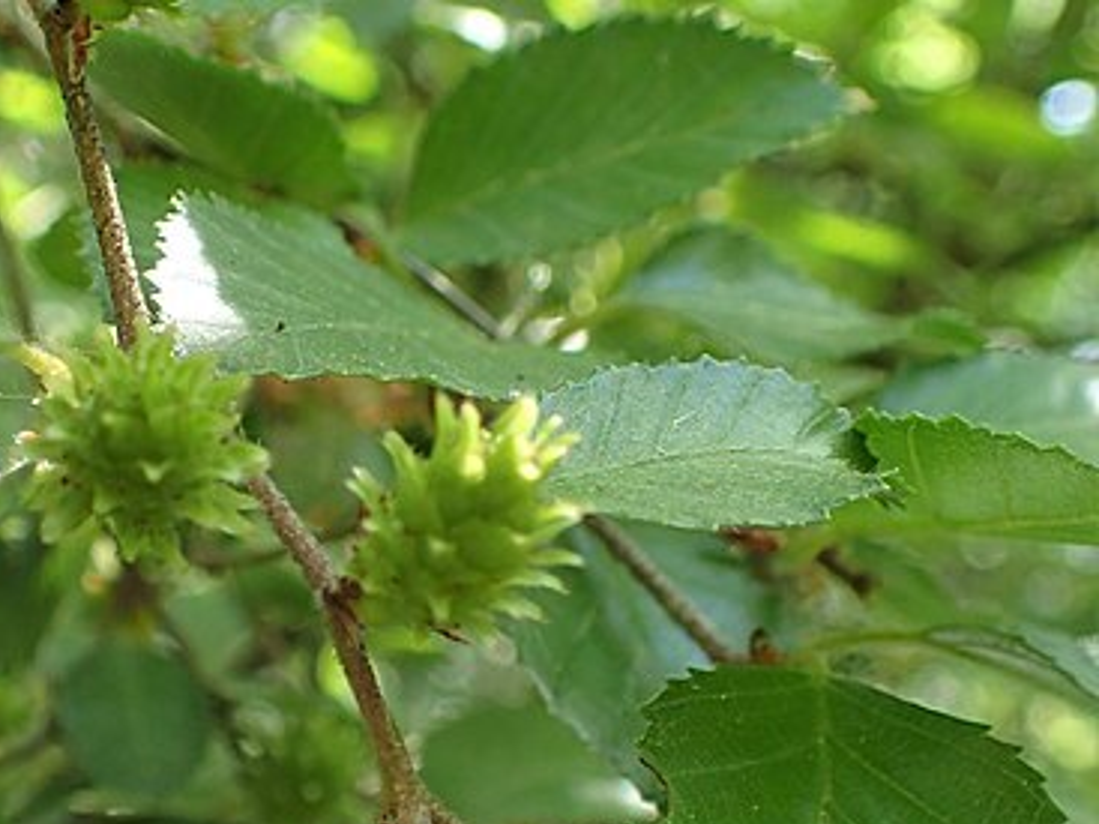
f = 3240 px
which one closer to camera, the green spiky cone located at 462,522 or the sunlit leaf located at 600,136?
the green spiky cone
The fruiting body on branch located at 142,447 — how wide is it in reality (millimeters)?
around 19 mm
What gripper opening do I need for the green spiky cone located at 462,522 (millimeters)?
around 16 mm
